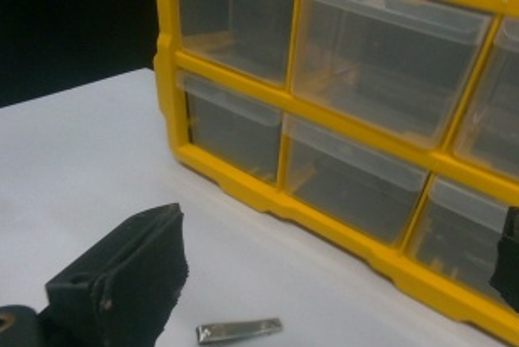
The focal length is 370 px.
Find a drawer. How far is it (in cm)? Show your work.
Location: (360, 185)
Endpoints: (289, 158), (412, 209)
Span in the image = sqrt((412 - 289)**2 + (209 - 158)**2) = 133 px
Physical span ~ 10.9 cm
Depth = focal length * physical span / span in the image = 370 * 10.9 / 133 = 30.3 cm
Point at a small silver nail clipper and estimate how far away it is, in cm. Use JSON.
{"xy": [217, 332], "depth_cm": 23.9}
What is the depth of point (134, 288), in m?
0.07
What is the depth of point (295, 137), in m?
0.28
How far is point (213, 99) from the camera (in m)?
0.32
